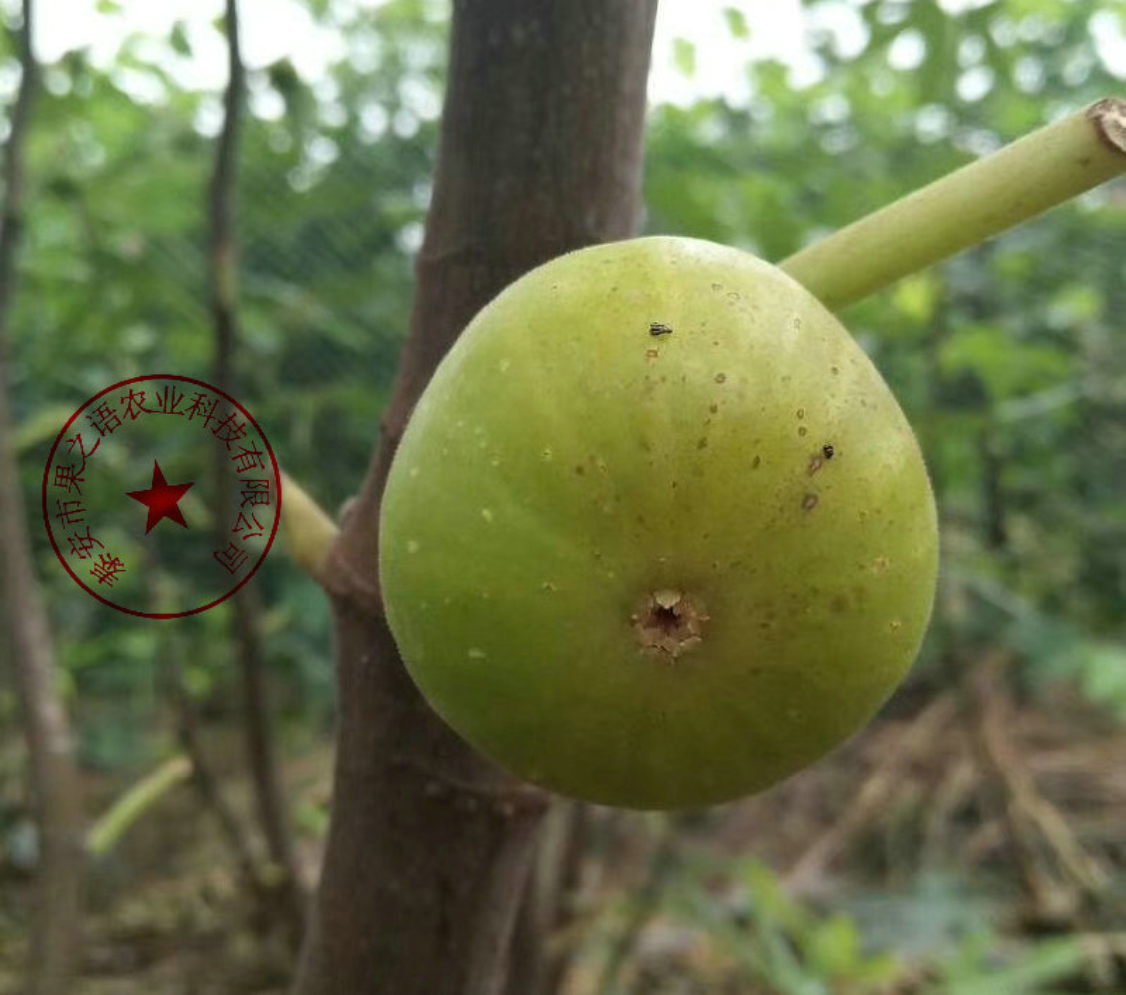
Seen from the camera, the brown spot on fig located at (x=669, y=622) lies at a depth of 18.3 centimetres.
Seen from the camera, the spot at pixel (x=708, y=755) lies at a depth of 18.7 centimetres.
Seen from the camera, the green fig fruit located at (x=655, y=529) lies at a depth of 18.0 centimetres.
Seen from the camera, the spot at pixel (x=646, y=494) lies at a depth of 17.9 centimetres.
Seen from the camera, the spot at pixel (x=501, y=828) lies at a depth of 22.2 centimetres.
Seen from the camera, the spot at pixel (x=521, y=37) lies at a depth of 21.3 centimetres.
